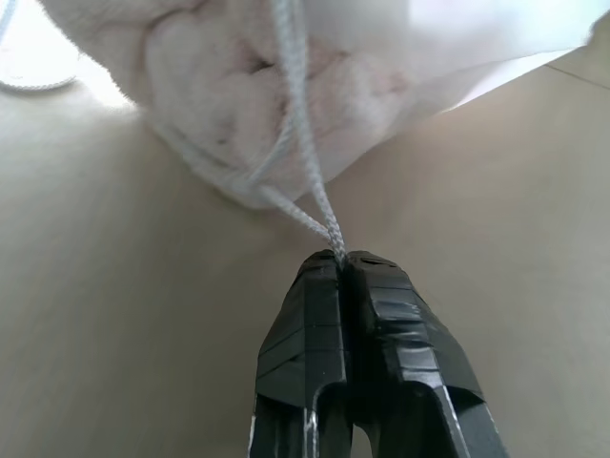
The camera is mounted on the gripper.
the spot at pixel (171, 106) z-depth:
9.9 cm
spatial distance the spot at pixel (251, 56) to the spot at pixel (69, 111):
9.7 cm
depth at the spot at pixel (218, 110):
9.1 cm
the spot at pixel (234, 118) or the spot at pixel (362, 406) farther away:
the spot at pixel (234, 118)
the spot at pixel (347, 259) distance from viewpoint:
8.5 cm
the spot at pixel (251, 56) depth:
8.2 cm
dist the spot at pixel (362, 406) to the spot at pixel (347, 259):
3.1 cm
the spot at pixel (69, 111) camera distance:
14.1 cm
